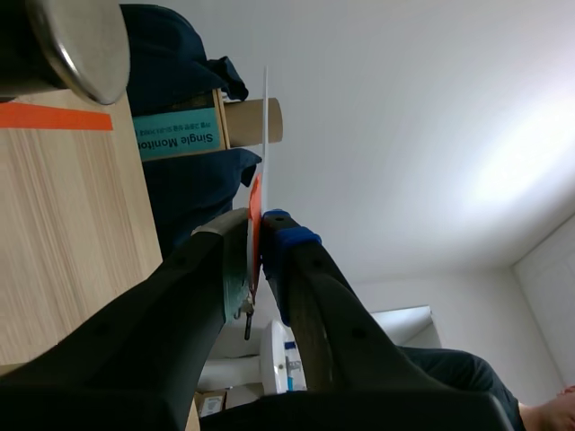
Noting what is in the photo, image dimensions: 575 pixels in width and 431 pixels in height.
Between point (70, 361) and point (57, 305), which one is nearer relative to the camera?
point (70, 361)

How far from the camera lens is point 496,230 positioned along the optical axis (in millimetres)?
2057

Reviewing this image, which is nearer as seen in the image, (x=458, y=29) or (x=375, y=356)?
(x=375, y=356)

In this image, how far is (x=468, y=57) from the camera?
3.633 ft

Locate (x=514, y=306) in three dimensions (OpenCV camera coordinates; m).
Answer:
(1.552, 0.654, 2.431)

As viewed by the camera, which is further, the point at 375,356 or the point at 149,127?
the point at 149,127

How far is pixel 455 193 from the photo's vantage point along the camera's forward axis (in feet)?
5.619

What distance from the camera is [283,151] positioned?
1.385m

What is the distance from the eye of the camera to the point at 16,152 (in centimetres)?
27.6

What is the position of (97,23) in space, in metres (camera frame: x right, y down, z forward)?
(-0.061, -0.059, 0.108)

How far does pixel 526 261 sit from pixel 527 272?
0.074 metres

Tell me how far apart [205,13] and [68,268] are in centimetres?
84.8

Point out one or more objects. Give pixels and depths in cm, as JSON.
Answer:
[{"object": "metal cap", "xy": [76, 41], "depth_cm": 9.7}]

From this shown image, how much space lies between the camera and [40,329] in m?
0.284

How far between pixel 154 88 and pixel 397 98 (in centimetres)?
92.4

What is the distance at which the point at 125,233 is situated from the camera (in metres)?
0.439

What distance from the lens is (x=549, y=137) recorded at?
1431mm

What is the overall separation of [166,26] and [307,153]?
891 millimetres
